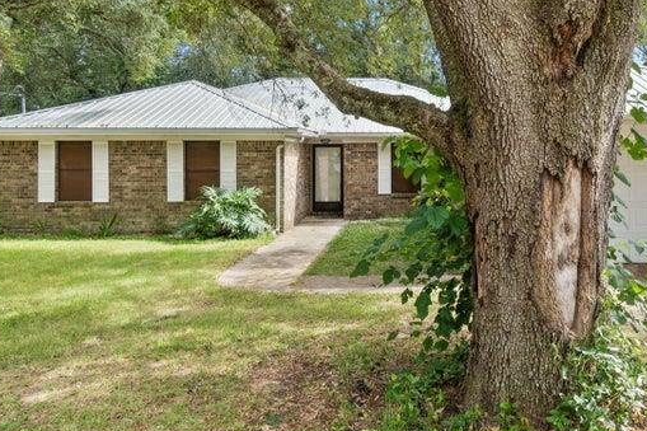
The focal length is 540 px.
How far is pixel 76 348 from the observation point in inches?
219

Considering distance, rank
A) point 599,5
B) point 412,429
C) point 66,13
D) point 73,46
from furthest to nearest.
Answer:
point 73,46
point 66,13
point 412,429
point 599,5

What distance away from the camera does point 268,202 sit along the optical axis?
42.5ft

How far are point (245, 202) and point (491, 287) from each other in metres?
9.85

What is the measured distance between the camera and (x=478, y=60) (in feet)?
8.58

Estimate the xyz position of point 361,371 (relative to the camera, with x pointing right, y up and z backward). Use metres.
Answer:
(0.32, -1.15, -4.21)

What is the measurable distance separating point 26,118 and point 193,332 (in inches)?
403

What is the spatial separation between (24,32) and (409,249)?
46.1ft

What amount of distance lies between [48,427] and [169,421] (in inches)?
29.8

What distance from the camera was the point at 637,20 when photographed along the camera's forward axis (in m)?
2.61

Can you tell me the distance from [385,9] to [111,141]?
330 inches

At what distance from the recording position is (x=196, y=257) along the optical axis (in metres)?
9.99

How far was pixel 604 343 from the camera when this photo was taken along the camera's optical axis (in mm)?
2755

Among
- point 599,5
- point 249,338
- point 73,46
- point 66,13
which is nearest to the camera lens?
point 599,5

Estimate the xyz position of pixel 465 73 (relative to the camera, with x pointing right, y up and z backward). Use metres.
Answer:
(0.75, 0.75, -2.70)

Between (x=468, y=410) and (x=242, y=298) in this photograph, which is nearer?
(x=468, y=410)

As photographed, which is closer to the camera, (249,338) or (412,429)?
(412,429)

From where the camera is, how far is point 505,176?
2656mm

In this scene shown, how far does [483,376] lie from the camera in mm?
2930

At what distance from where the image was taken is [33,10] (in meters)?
14.0

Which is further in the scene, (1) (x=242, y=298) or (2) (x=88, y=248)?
(2) (x=88, y=248)

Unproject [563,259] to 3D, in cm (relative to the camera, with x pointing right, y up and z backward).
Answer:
(125, -23, -265)

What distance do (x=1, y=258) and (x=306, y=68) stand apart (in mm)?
8840
